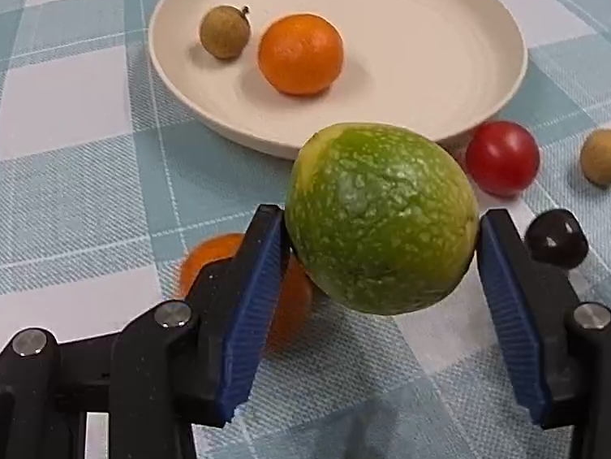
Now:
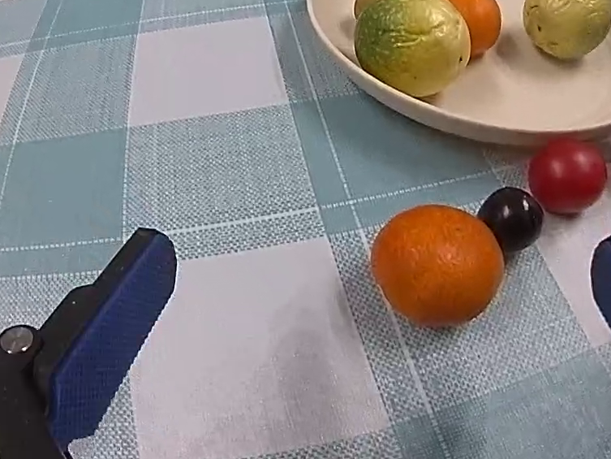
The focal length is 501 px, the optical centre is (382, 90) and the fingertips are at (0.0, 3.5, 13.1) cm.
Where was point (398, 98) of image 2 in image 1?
[224, 126]
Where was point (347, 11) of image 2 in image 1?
[194, 37]
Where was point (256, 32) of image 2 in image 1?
[112, 62]
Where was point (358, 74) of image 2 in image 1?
[185, 103]
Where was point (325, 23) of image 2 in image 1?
[166, 52]
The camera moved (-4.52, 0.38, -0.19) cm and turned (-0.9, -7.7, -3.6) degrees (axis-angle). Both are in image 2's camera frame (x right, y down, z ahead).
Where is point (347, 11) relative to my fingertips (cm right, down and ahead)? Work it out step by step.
Same point in image 1: (194, 37)
Lens distortion: too large to triangulate
Depth ≈ 27.8 cm
Right of the camera = (x − centre x) × depth / focal length = (347 − 382) × 27.8 / 501 = -1.9 cm
Down from the camera = (y − centre y) × depth / focal length = (11 − 90) × 27.8 / 501 = -4.4 cm
From the fingertips = (right, down, depth) − fingertips = (-1.9, -4.4, 27.8) − (0.0, 3.5, 13.1) = (-1.9, -7.9, 14.7) cm
Would closing now pinch that exact spot? no
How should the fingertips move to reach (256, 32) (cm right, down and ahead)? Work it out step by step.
Same point in image 1: (112, 62)
Lens distortion: too large to triangulate
Depth ≈ 26.9 cm
Right of the camera ≈ -6.9 cm
Down from the camera ≈ -3.2 cm
From the fingertips = (right, down, depth) − fingertips = (-6.9, -3.2, 26.9) − (0.0, 3.5, 13.1) = (-6.9, -6.7, 13.8) cm
Would closing now pinch that exact spot? no
